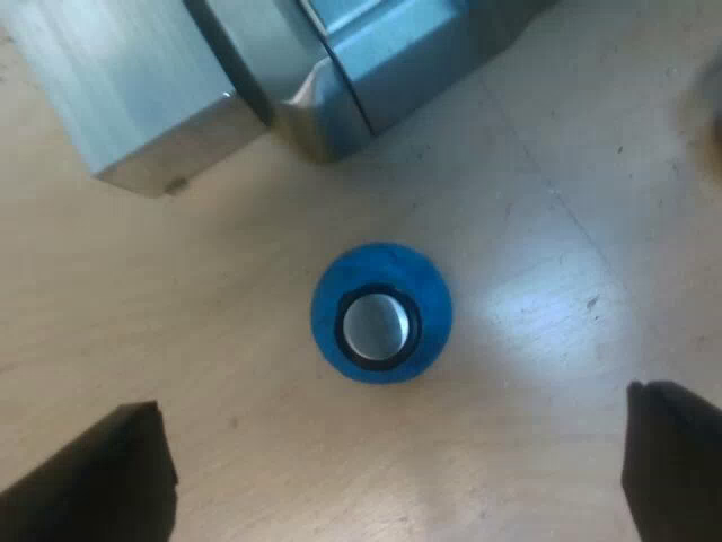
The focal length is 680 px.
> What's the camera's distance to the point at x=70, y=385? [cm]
25.5 centimetres
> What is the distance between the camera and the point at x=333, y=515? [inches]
9.8 inches
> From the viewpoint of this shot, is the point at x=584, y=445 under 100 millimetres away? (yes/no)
No
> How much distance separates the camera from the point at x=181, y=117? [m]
0.205 metres
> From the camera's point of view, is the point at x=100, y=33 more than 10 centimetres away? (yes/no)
Yes
